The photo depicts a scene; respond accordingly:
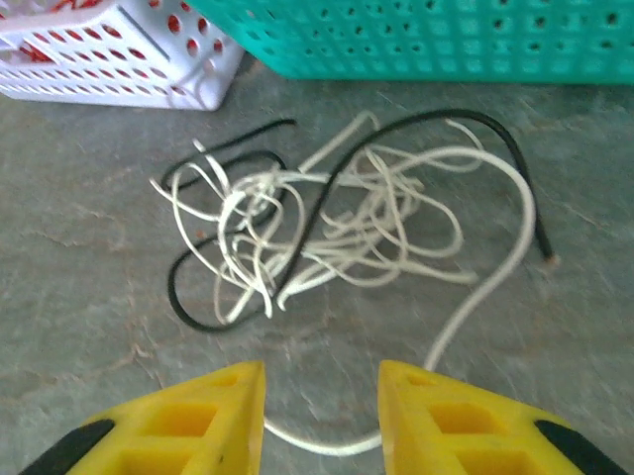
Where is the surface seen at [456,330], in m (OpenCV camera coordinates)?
(0.051, 0.036, 0.147)

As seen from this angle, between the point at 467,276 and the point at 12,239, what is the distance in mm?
298

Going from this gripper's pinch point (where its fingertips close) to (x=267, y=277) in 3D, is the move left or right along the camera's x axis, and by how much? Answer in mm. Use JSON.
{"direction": "left", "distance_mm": 26}

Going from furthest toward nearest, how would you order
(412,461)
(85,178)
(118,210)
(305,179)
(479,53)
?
(85,178)
(118,210)
(305,179)
(479,53)
(412,461)

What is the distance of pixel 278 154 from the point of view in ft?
0.682

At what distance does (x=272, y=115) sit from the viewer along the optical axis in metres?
0.220

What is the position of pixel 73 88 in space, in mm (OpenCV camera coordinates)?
(-168, -99, 260)

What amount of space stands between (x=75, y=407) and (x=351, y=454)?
149mm

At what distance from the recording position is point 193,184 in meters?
0.223

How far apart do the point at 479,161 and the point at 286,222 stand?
0.092 meters

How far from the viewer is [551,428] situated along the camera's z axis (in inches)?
2.40

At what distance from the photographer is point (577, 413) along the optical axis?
125mm

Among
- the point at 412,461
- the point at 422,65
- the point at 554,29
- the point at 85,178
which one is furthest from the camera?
the point at 85,178

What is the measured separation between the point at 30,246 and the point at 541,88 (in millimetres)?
315

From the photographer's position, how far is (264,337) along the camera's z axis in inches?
6.86

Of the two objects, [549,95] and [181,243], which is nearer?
[549,95]

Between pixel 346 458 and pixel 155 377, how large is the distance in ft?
0.332

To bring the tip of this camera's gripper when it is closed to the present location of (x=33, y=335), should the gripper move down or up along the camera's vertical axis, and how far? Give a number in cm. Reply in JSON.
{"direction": "down", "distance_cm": 2.5}

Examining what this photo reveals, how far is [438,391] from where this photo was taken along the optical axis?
0.242 ft

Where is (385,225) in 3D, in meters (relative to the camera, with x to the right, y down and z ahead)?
(0.029, -0.004, 0.172)

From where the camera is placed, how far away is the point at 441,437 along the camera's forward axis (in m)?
0.059

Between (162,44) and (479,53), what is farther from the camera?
(162,44)

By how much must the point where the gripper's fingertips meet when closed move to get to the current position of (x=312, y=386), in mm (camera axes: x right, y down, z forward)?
(-4, 27, 65)

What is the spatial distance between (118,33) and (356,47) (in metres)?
0.113

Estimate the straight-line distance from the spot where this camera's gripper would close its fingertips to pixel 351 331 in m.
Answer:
0.069

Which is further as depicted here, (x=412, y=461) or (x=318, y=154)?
(x=318, y=154)

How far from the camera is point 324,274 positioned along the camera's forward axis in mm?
174
